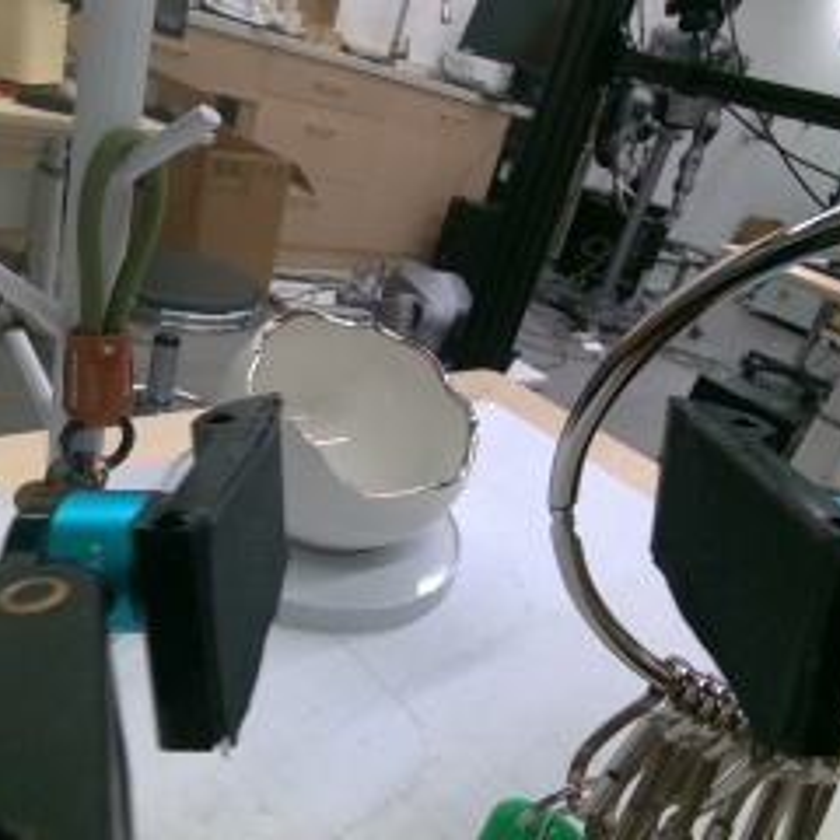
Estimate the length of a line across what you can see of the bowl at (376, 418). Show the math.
True size ≈ 12.6 cm
Opposite edges: (305, 311), (411, 536)
Apparent size = sqrt((411 - 305)^2 + (536 - 311)^2) = 249 px
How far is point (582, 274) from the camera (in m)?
3.825
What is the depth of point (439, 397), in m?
0.426
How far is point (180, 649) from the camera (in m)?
0.075
